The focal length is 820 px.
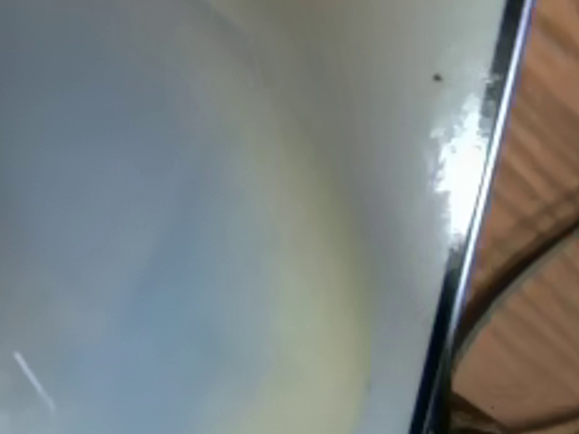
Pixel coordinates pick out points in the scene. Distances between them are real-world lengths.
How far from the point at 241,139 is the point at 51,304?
24 millimetres

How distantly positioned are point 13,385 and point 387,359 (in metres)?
0.037

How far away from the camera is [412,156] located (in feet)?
0.252

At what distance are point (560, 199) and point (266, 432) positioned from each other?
24.8cm

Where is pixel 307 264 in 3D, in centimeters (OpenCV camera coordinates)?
(0.1, 0.4, 7.9)

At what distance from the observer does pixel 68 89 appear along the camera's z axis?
0.223 feet

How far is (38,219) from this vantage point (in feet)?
0.237

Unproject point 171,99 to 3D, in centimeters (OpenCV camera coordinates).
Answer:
(-1.0, -1.0, 7.0)

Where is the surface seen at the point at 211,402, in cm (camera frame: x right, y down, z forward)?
(-0.8, 1.9, 8.4)

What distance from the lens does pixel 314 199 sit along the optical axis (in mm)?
77

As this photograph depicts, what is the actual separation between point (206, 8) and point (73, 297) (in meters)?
0.030

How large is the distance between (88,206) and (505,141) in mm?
225

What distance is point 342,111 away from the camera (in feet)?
0.242

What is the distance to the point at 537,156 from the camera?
0.292 meters

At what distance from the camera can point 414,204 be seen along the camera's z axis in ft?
0.259

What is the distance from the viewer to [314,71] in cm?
7.2

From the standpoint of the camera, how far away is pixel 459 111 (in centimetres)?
7.6

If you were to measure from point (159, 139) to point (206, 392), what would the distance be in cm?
2.7
